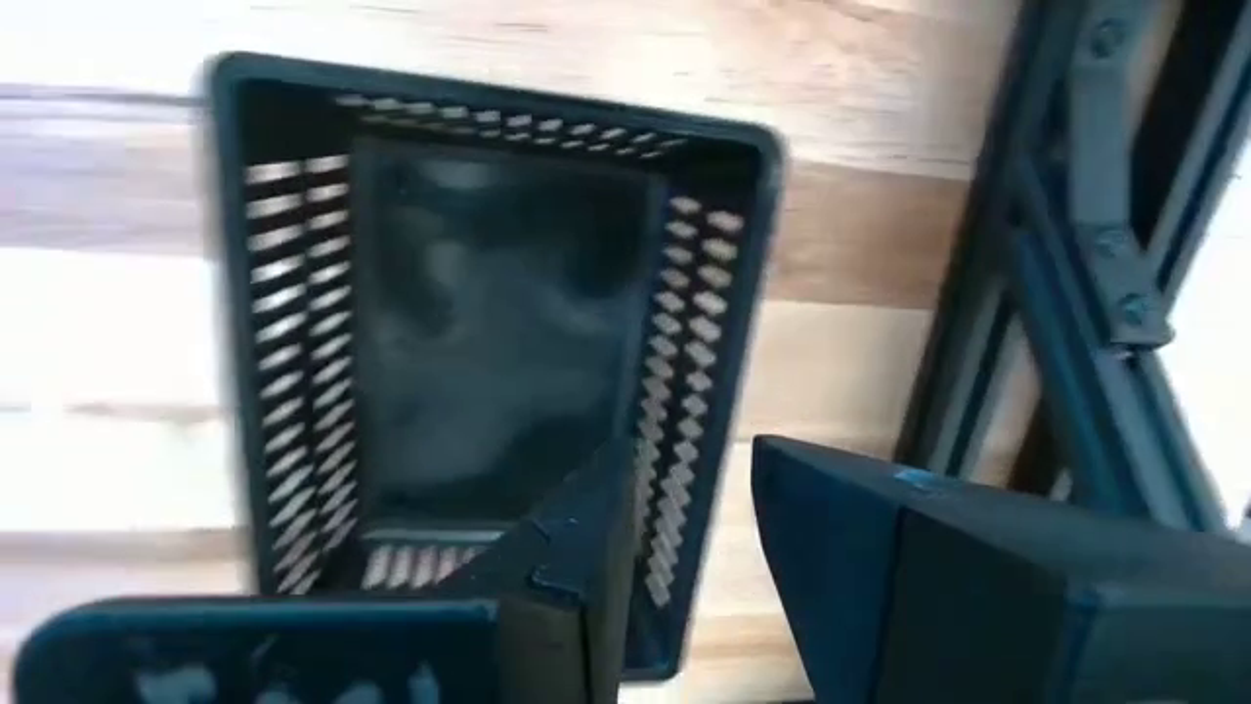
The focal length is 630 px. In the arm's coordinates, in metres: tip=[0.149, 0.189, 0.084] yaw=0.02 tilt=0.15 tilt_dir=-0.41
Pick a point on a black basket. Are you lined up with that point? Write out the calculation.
Black basket: pixel (479, 352)
Where the gripper would land: (626, 285)
Error right in the image ≈ -0.046 m
Error up in the image ≈ -0.019 m
Image right, in the arm's axes = (cos(yaw), sin(yaw)) = (cos(0.02), sin(0.02)) = (1.000, 0.020)
Image up, in the arm's axes = (-sin(yaw), cos(yaw)) = (-0.020, 1.000)
Move = error right * image right + error up * image up = -0.046 * (1.000, 0.020) + (-0.019) * (-0.020, 1.000) = (-0.046, -0.020) m
New position = tip + move = (0.149, 0.189) + (-0.046, -0.020) = (0.103, 0.169) m
Distance to move = sqrt((-0.046)^2 + (-0.020)^2) = 0.050 m
Lined up (within 0.02 m)? 0.050 >= 0.02, so no
